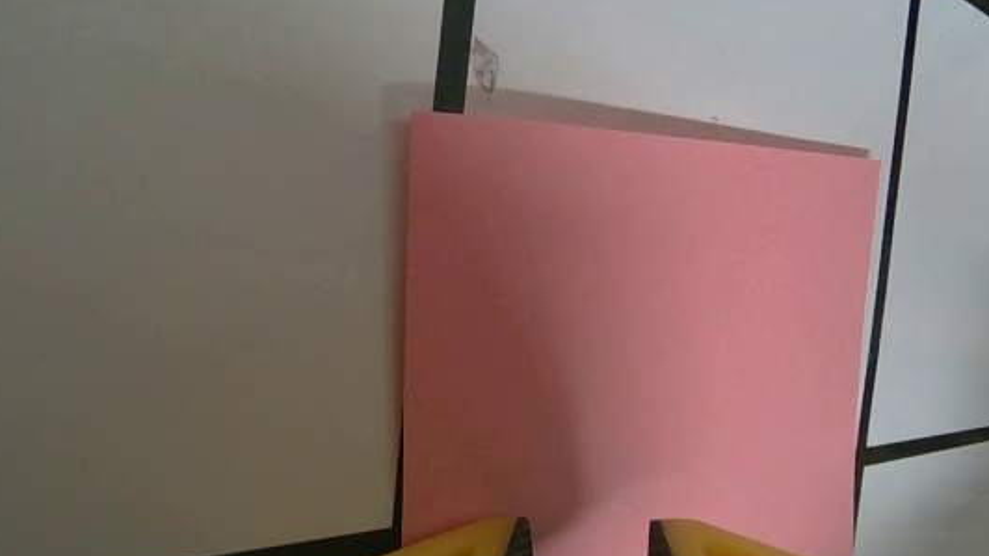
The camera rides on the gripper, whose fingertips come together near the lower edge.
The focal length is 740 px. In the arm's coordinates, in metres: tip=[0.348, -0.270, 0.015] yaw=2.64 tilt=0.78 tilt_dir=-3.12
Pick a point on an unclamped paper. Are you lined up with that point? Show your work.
Unclamped paper: at (638, 337)
Where the gripper would land if it went straight down: (554, 532)
Offset right in the picture: about 0.015 m
Offset up in the picture: about 0.025 m
Picture right, in the arm's axes = (cos(yaw), sin(yaw)) = (cos(2.64), sin(2.64)) = (-0.877, 0.481)
Picture up, in the arm's axes = (-sin(yaw), cos(yaw)) = (-0.481, -0.877)
Move = offset right * picture right + offset up * picture up = 0.015 * (-0.877, 0.481) + 0.025 * (-0.481, -0.877) = (-0.025, -0.015) m
Goal = tip + move = (0.348, -0.270) + (-0.025, -0.015) = (0.323, -0.285) m
Distance to move = sqrt((-0.025)^2 + (-0.015)^2) = 0.029 m
Lined up (within 0.02 m)? 0.029 >= 0.02, so no
